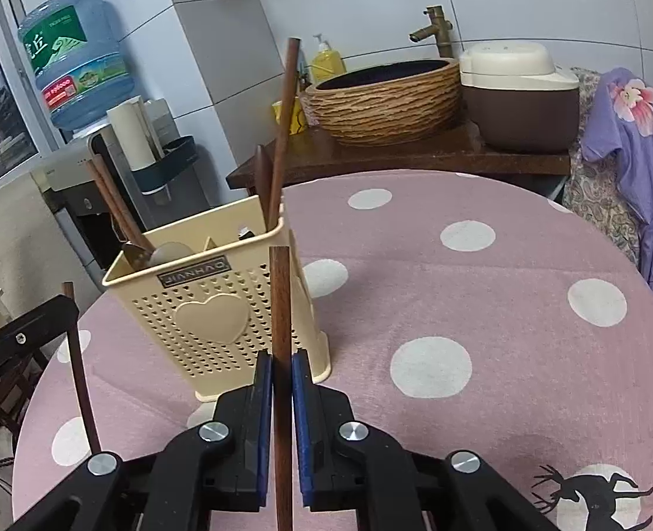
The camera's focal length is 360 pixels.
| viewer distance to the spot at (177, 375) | 349 mm. |
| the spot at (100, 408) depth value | 326 mm. |
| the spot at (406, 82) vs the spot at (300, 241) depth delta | 113 mm. |
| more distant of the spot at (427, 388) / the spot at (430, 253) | The spot at (430, 253). |
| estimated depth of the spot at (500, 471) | 200 mm. |
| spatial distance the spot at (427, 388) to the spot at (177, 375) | 252 mm. |
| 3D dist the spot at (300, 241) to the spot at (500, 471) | 392 mm. |
